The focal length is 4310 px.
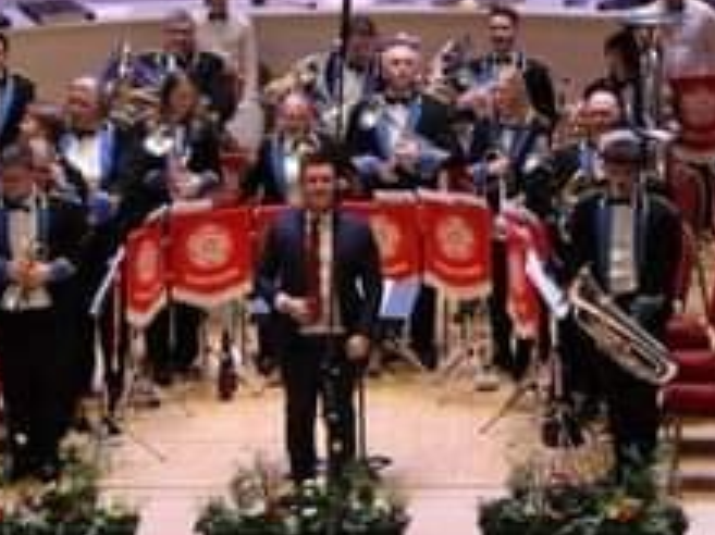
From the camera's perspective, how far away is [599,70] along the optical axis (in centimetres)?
2476

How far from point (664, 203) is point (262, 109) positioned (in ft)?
11.9

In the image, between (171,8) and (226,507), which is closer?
(226,507)

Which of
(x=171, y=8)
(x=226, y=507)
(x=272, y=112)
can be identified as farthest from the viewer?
(x=171, y=8)

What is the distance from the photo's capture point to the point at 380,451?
19998 millimetres

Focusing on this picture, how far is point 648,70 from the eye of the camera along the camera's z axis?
2265cm

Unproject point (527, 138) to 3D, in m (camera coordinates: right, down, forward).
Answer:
(0.82, -0.63, 20.93)

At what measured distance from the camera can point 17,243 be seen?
19.3 metres

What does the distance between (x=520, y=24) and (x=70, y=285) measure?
6.06 metres

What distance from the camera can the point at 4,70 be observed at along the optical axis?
21.5 m

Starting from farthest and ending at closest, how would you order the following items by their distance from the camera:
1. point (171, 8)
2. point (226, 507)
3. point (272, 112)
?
point (171, 8) → point (272, 112) → point (226, 507)

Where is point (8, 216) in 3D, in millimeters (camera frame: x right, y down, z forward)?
(-1570, -227, 19341)

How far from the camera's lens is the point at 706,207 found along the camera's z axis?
2250 cm

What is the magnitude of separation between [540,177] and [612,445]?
4.99 feet

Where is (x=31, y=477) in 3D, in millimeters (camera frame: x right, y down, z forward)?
(-1480, 954, 19535)

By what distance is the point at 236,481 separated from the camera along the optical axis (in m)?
18.2

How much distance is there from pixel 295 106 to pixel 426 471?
81.6 inches

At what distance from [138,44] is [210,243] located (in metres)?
5.03

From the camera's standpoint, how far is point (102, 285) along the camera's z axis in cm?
2024

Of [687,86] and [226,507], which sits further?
[687,86]

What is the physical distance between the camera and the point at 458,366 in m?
21.5

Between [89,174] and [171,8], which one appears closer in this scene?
[89,174]

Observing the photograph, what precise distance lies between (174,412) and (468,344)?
178 centimetres
